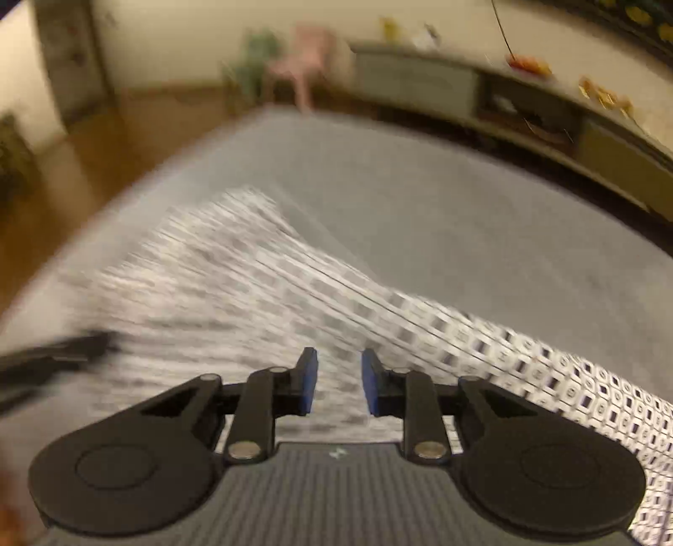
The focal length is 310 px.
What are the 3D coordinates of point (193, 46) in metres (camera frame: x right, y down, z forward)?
(-1.350, -2.241, 2.111)

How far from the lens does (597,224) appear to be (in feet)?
1.138

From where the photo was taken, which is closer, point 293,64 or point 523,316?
point 523,316

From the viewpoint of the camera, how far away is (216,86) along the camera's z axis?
2353mm

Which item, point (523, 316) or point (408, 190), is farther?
point (408, 190)

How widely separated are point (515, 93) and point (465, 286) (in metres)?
1.530

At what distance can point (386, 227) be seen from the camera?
358mm

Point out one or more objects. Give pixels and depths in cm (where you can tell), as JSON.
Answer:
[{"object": "garment", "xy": [253, 286]}, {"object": "grey bed", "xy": [463, 219], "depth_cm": 36.1}]

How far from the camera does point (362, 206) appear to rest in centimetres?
38.1

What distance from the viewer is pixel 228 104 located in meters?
2.047

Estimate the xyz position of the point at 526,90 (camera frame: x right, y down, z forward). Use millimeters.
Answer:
(956, -973, 1139)

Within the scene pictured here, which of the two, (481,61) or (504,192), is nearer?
(504,192)

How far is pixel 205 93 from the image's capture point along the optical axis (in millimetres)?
2348

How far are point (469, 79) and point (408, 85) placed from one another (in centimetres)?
32.2

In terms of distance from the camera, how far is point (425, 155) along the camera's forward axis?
1.475ft

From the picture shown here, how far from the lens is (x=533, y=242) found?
1.090 feet

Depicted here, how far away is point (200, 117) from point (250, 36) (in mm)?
752

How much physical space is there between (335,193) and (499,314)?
250mm
